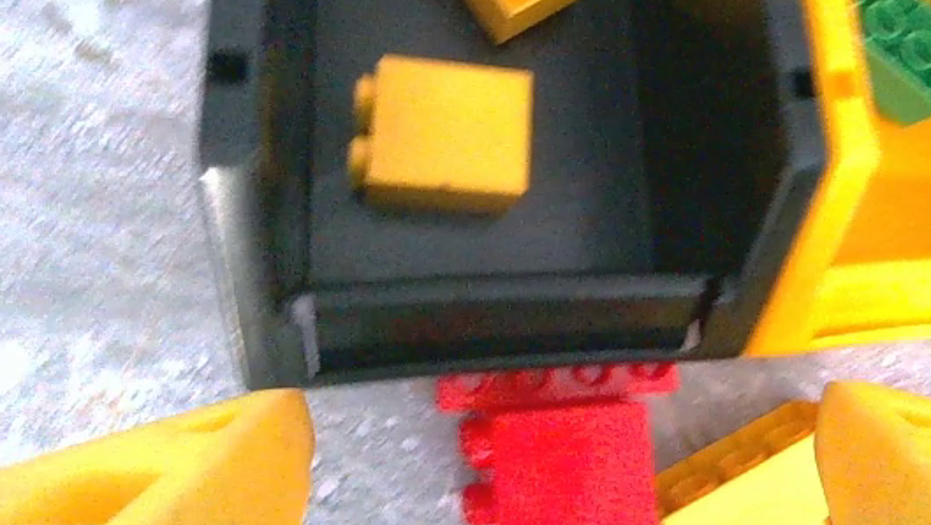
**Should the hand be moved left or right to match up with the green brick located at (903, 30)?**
right

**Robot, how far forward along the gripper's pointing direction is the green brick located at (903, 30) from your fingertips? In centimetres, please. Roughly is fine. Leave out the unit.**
17

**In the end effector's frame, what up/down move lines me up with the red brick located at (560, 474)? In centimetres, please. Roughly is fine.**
down: 6

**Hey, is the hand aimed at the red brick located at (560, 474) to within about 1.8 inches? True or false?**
False

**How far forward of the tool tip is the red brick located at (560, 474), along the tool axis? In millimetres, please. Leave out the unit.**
45

